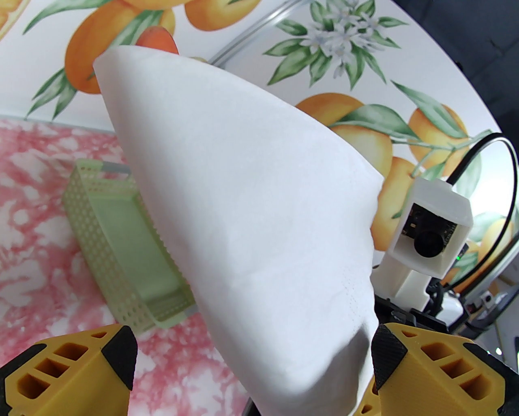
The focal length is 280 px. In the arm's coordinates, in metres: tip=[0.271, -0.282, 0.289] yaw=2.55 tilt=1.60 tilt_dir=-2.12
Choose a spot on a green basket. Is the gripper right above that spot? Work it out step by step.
Green basket: pixel (128, 241)
Going straight down, the gripper lands at: (54, 411)
Gap right in the image ≈ -0.013 m (measured parallel to the ground, though from here the point appears right of the landing spot)
Gap up in the image ≈ 0.354 m
Image right, in the arm's axes = (cos(yaw), sin(yaw)) = (cos(2.55), sin(2.55)) = (-0.830, 0.558)
Image up, in the arm's axes = (-sin(yaw), cos(yaw)) = (-0.558, -0.830)
Move = gap right · image right + gap up · image up = -0.013 · (-0.830, 0.558) + 0.354 · (-0.558, -0.830) = (-0.187, -0.301) m
Goal = tip + move = (0.271, -0.282) + (-0.187, -0.301) = (0.084, -0.583) m
Distance to move = √((-0.187)² + (-0.301)²) = 0.354 m
Lined up (within 0.02 m)? 0.354 ≥ 0.02, so no
